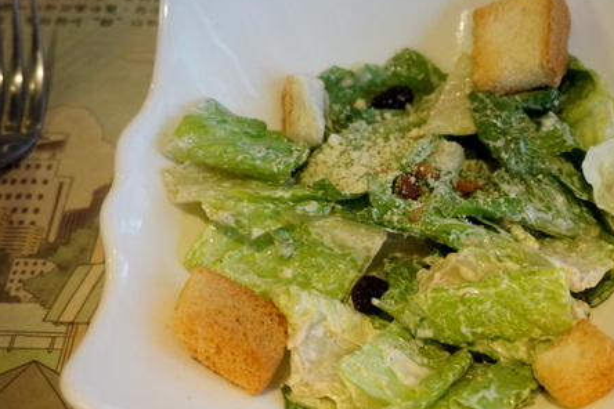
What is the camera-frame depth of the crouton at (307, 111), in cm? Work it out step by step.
Edge pixels: (306, 75), (302, 143)
True size across the view ≈ 2.4 cm
Apparent size = √((306 − 302)² + (143 − 75)²) = 68 px
Focal length ≈ 880 px
Depth = focal length × true size / apparent size = 880 × 2.4 / 68 = 31.1 cm
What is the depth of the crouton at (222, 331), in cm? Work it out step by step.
Edge pixels: (178, 298), (282, 360)
True size across the view ≈ 3.7 cm
Apparent size = √((282 − 178)² + (360 − 298)²) = 121 px
Depth = focal length × true size / apparent size = 880 × 3.7 / 121 = 26.9 cm
